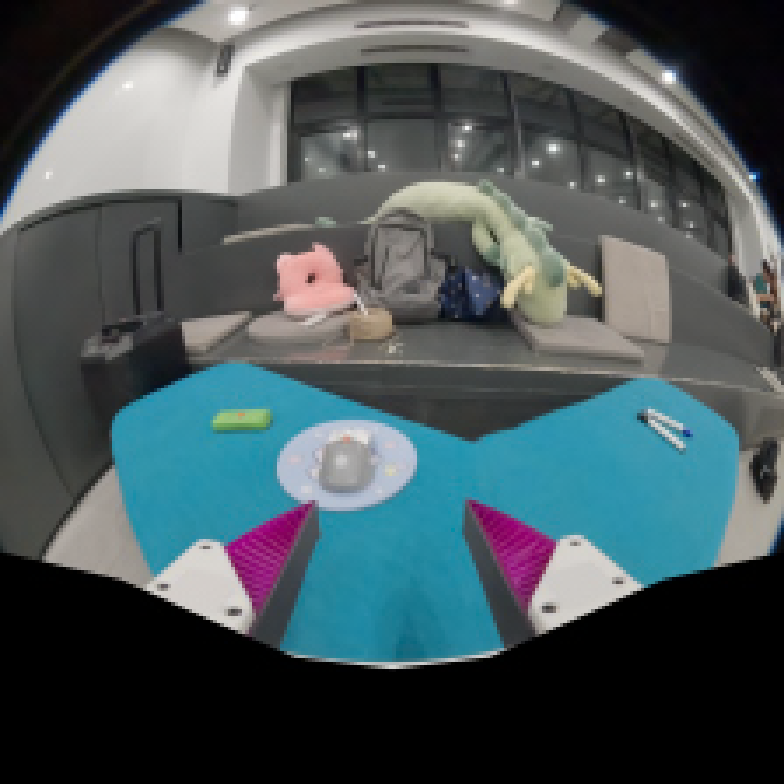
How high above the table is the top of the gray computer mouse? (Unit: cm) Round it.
5 centimeters
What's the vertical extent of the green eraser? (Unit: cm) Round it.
2 centimeters
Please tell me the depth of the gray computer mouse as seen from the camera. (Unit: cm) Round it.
36 centimeters
